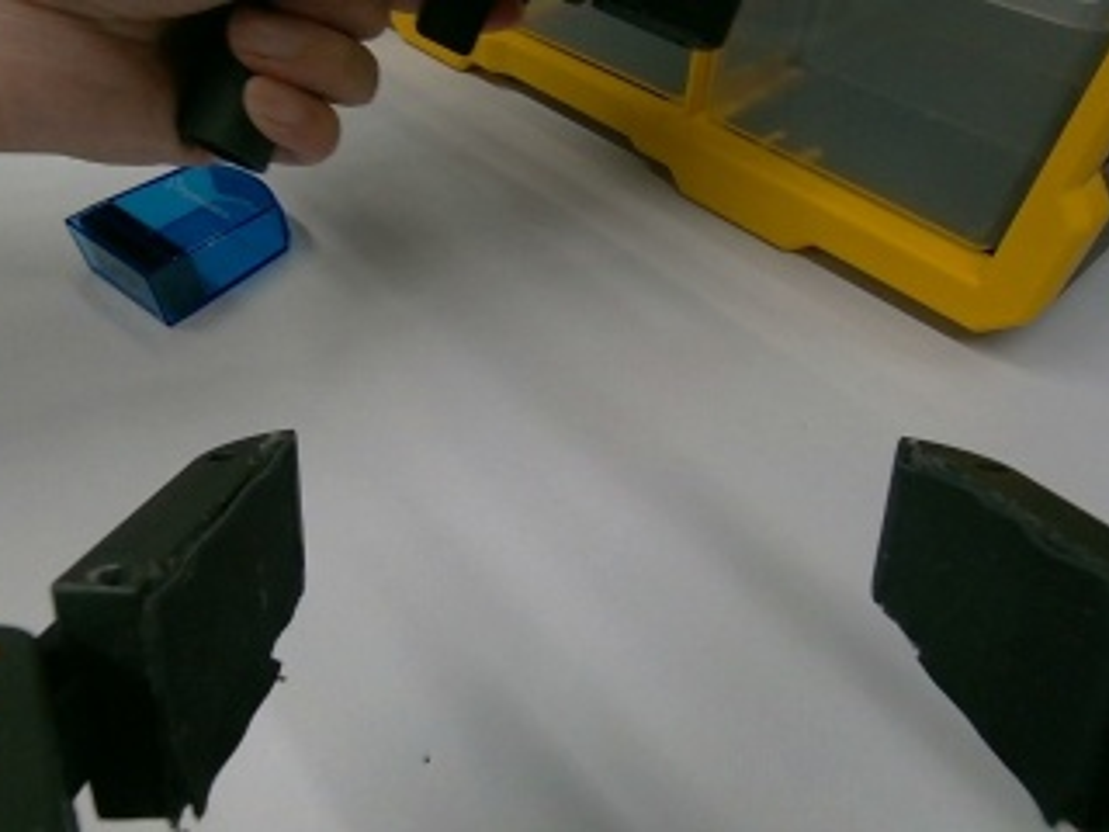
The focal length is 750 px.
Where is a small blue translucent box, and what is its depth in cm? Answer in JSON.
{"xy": [188, 234], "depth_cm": 25.2}
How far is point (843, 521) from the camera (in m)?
0.192
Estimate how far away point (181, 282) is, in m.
0.245
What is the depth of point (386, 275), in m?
0.261
